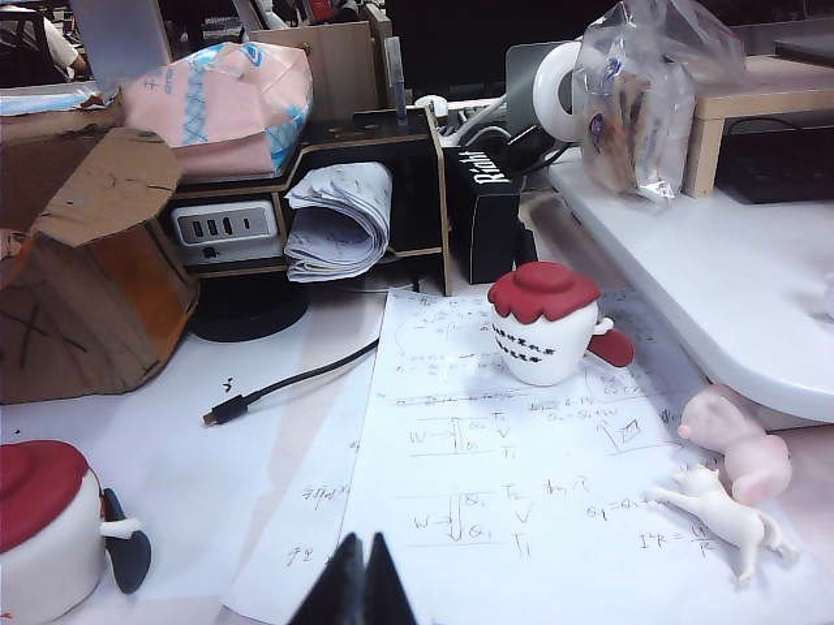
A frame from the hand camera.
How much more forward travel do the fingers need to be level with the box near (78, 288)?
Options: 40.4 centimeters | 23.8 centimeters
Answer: 23.8 centimeters
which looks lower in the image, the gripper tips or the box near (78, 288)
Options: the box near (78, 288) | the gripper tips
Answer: the gripper tips
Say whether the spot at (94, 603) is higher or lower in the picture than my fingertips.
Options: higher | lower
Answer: lower
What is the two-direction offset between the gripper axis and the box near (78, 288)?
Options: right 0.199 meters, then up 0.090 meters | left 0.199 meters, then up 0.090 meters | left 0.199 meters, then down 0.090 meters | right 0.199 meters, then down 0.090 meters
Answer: left 0.199 meters, then down 0.090 meters
